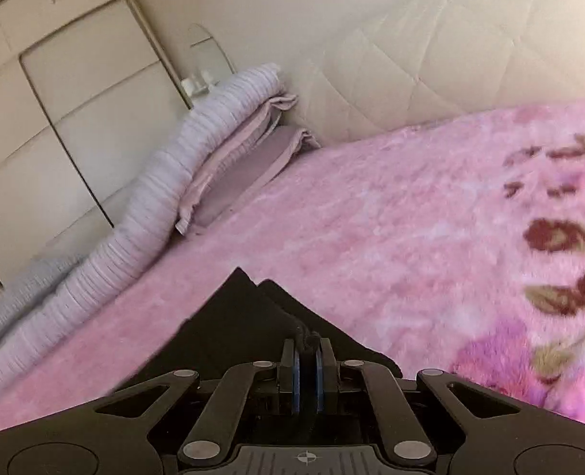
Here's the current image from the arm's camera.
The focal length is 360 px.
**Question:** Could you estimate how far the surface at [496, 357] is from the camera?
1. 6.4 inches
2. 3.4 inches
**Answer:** 1

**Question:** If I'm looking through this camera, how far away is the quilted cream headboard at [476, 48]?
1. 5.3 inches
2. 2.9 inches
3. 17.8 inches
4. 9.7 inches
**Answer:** 3

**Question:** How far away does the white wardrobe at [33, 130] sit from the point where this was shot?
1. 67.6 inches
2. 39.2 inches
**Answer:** 1

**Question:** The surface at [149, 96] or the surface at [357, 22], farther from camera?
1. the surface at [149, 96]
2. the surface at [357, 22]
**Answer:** 1

